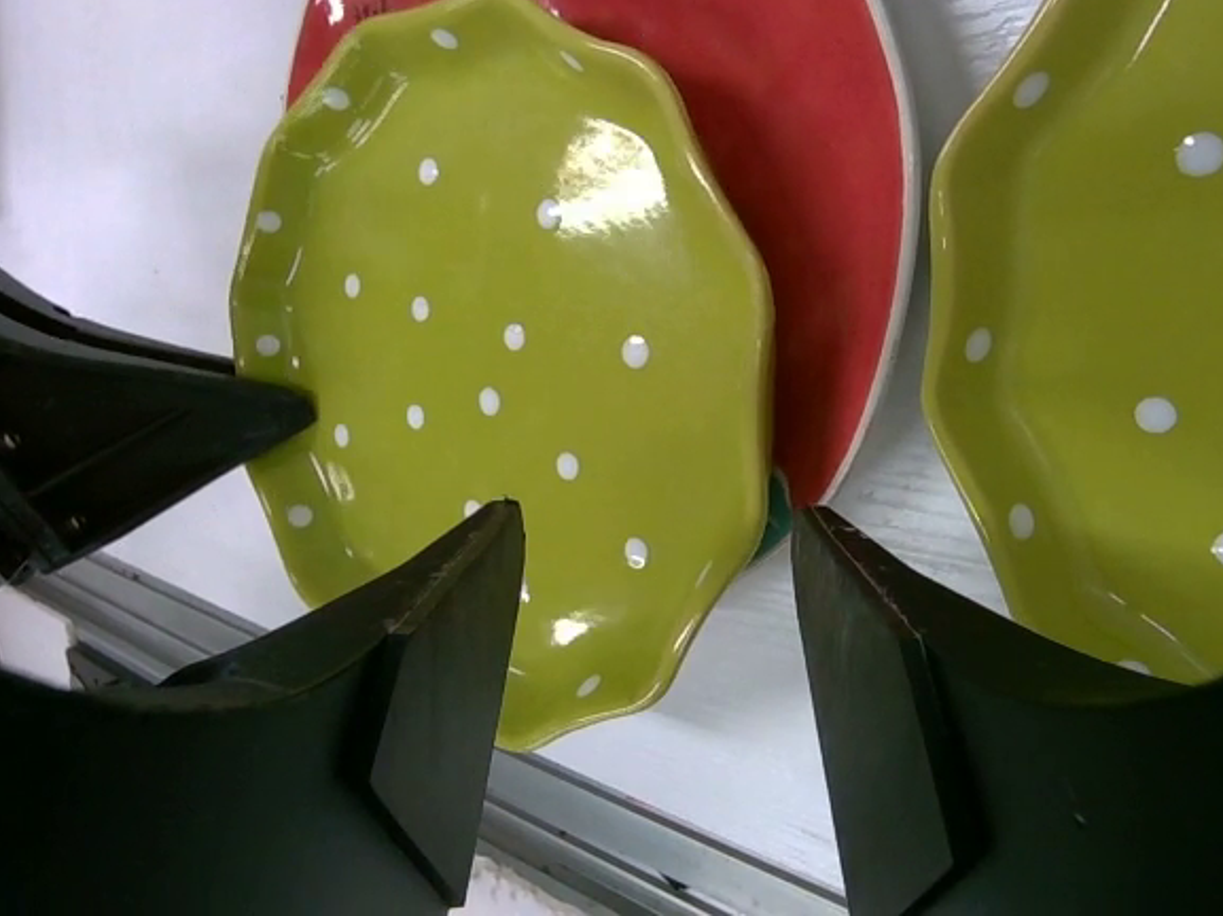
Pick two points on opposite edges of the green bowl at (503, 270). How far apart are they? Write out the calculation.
Real size ≈ 18.4 cm
Opposite edges: (377, 17), (629, 708)
Apparent size = √((629 − 377)² + (708 − 17)²) = 736 px
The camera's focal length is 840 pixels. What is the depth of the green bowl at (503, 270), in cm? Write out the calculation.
Distance = focal length × real size / apparent size = 840 × 18.4 / 736 = 21.0 cm
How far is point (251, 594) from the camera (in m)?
0.415
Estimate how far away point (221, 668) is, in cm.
7.6
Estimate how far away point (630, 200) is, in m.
0.192
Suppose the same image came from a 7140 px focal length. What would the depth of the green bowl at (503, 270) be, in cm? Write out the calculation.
Distance = focal length × real size / apparent size = 7140 × 18.4 / 736 = 178.5 cm
